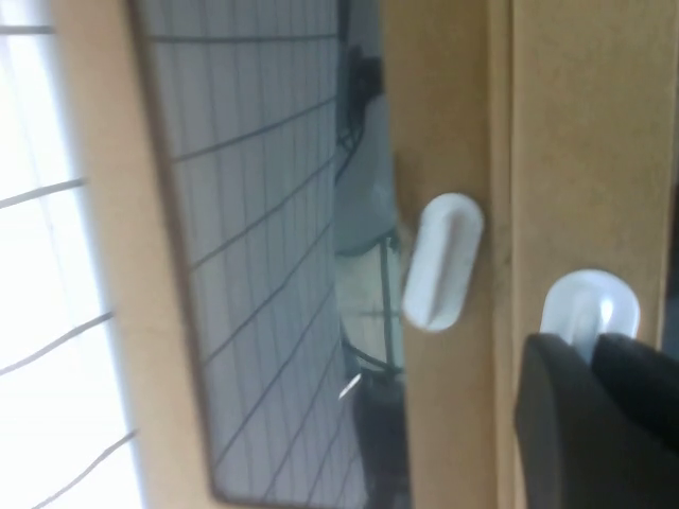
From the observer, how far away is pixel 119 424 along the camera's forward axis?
24.4cm

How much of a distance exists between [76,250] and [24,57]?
0.210 ft

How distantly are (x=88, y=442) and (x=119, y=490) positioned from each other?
0.090ft

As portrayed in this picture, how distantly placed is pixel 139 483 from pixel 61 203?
113 mm

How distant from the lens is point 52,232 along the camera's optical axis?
213 mm

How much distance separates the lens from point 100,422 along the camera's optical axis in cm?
23.6

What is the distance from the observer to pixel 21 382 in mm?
205

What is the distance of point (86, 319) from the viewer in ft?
0.747

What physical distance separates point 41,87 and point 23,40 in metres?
0.015

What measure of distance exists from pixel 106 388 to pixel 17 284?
0.182 feet

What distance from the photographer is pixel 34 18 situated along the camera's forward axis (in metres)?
0.202

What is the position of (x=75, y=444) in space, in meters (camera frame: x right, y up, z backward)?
(-0.089, -0.064, -0.226)

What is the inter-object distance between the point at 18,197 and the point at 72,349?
0.182 feet

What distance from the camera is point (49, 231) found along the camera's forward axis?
212 millimetres

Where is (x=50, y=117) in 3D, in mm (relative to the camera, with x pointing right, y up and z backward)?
(-91, 47, -209)

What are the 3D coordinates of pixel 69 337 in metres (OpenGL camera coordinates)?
(-0.090, -0.026, -0.221)

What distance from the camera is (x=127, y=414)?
0.248 m

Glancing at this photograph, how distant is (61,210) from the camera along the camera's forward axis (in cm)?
21.6
